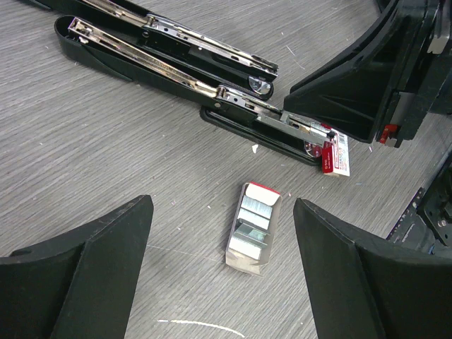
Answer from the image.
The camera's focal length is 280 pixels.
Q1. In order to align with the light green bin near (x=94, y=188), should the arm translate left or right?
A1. not in frame

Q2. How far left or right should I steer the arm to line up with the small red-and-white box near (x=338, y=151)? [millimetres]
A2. 130 to the right

